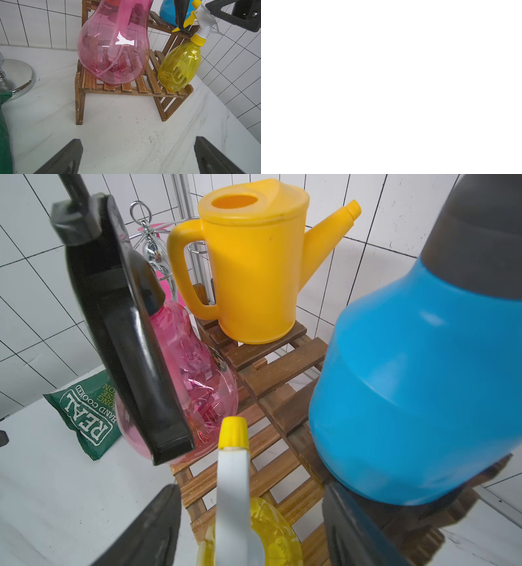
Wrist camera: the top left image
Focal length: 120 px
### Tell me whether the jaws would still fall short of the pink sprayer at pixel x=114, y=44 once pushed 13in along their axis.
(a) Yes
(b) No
b

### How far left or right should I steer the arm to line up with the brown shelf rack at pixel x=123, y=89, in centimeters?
2.0cm left

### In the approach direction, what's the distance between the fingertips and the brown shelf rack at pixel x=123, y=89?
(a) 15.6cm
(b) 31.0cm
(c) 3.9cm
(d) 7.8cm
a

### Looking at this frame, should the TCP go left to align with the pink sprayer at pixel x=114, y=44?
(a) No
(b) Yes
b

